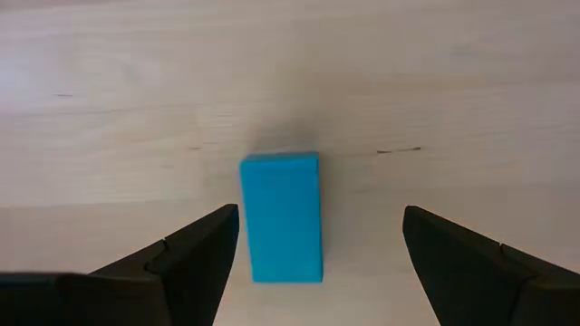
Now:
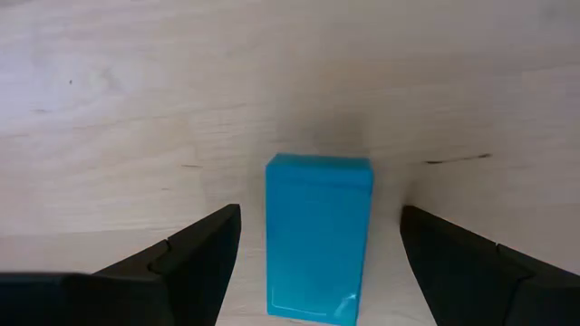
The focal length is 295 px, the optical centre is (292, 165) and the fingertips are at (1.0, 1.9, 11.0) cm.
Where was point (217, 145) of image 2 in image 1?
[215, 132]
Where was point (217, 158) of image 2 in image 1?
[215, 142]
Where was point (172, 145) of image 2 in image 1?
[177, 130]
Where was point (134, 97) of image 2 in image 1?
[148, 89]
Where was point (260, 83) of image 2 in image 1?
[252, 86]
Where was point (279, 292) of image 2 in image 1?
[260, 265]
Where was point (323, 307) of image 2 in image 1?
[295, 274]
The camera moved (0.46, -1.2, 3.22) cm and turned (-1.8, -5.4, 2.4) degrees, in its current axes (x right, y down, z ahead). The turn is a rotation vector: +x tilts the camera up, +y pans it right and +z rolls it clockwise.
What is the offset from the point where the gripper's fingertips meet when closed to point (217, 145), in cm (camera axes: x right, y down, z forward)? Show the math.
In image 1: (215, 132)
Lens distortion: small
With the camera's turn undone = (215, 132) rotated by (1.8, 5.4, -2.4) degrees = (242, 126)
Disparity in x = 242 - 217 = 25 px
Pixels from centre = 242 - 292 = -50 px
Depth = (focal length × move right - pixels from centre × move ahead) / disparity = (295 × 0.46 - (-50) × 3.22) / 25 = (135.7 - (-161)) / 25 = 296.7 / 25 = 11.9 cm
Right of the camera = (x - centre x) × depth / focal length = (217 - 292) × 11.9 / 295 = -3.0 cm
Down from the camera = (y - centre y) × depth / focal length = (145 - 165) × 11.9 / 295 = -0.8 cm
Offset = (right, down, depth) - fingertips = (-3.0, -0.8, 11.9) - (1.0, 1.9, 11.0) = (-4.0, -2.7, 0.9) cm
Between the fingers? no
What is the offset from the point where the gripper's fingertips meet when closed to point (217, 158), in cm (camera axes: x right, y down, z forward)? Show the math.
In image 1: (215, 142)
Lens distortion: small
With the camera's turn undone = (215, 142) rotated by (1.8, 5.4, -2.4) degrees = (243, 136)
Disparity in x = 243 - 217 = 26 px
Pixels from centre = 243 - 292 = -49 px
Depth = (focal length × move right - pixels from centre × move ahead) / disparity = (295 × 0.46 - (-49) × 3.22) / 26 = (135.7 - (-157.78)) / 26 = 293.48 / 26 = 11.3 cm
Right of the camera = (x - centre x) × depth / focal length = (217 - 292) × 11.3 / 295 = -2.9 cm
Down from the camera = (y - centre y) × depth / focal length = (158 - 165) × 11.3 / 295 = -0.3 cm
Offset = (right, down, depth) - fingertips = (-2.9, -0.3, 11.3) - (1.0, 1.9, 11.0) = (-3.9, -2.2, 0.3) cm
Between the fingers? no
